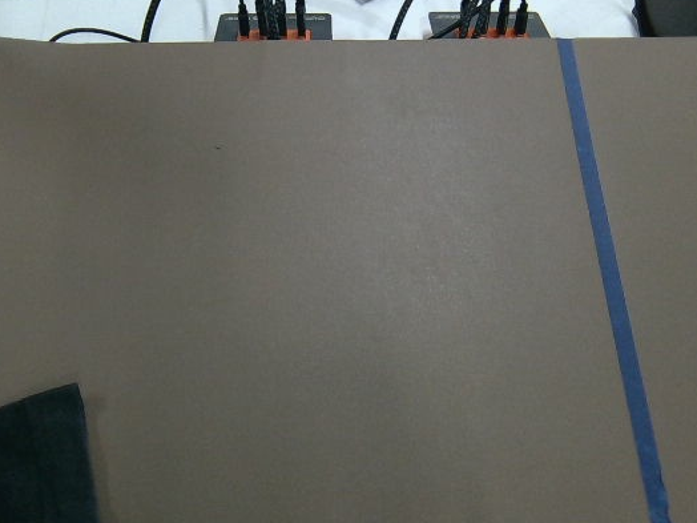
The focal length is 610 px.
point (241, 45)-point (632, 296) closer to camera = Point (632, 296)
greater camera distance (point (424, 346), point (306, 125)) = Point (306, 125)
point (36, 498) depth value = 0.276 m
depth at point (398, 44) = 0.393 m
